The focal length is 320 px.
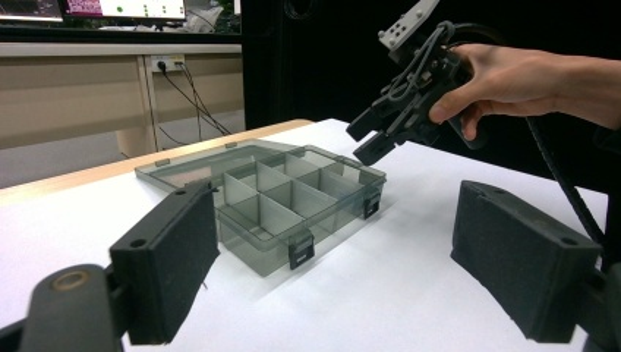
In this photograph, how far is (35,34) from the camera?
831 millimetres

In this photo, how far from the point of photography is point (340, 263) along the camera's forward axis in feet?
0.969

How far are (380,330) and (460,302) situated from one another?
0.260ft

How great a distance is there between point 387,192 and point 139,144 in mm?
1163

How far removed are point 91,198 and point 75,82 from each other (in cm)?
92.3

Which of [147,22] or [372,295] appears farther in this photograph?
[147,22]

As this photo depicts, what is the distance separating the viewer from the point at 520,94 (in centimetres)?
26.6

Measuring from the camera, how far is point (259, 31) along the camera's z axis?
1.058m

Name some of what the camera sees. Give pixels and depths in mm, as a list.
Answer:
- box [293, 195]: 355 mm

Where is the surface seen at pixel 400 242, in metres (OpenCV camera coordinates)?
(0.094, 0.069, 0.331)

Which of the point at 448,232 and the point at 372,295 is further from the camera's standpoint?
the point at 448,232

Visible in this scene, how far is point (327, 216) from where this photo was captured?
30.3 cm

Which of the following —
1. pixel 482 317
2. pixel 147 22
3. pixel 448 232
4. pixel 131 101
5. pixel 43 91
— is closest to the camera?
pixel 482 317

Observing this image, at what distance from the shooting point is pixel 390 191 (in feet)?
1.432

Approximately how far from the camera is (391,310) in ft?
0.822

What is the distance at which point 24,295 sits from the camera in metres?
0.240

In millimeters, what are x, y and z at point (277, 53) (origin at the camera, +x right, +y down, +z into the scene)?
(-107, -395, 1024)

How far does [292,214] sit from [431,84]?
18.0 centimetres
